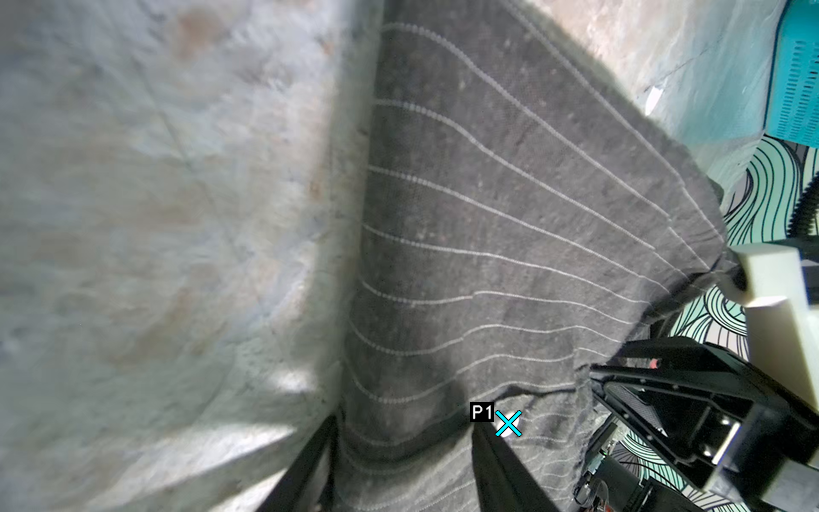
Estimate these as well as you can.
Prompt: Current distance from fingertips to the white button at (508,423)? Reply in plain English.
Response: I'd put it at 5.6 cm.

